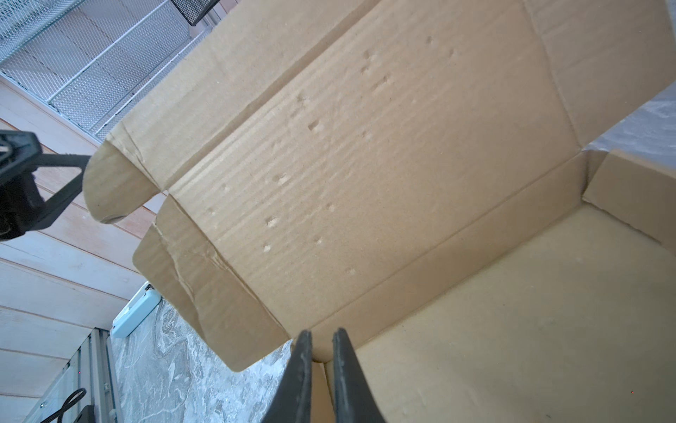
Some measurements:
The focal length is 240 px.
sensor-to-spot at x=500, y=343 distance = 17.8cm
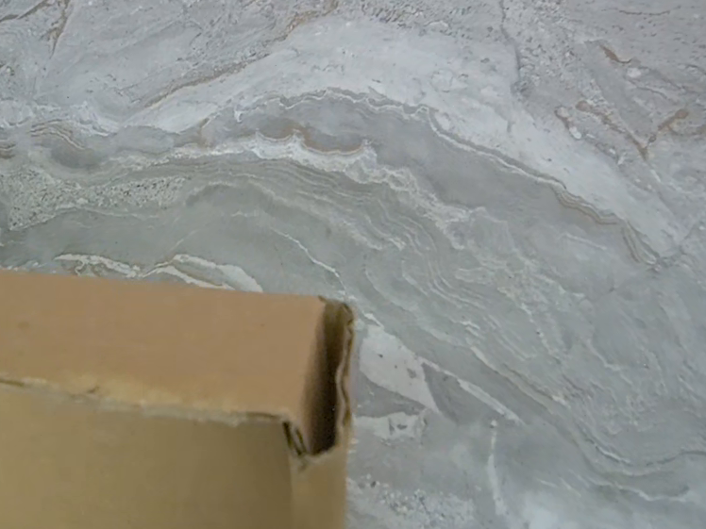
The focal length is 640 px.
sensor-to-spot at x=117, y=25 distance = 33.5cm
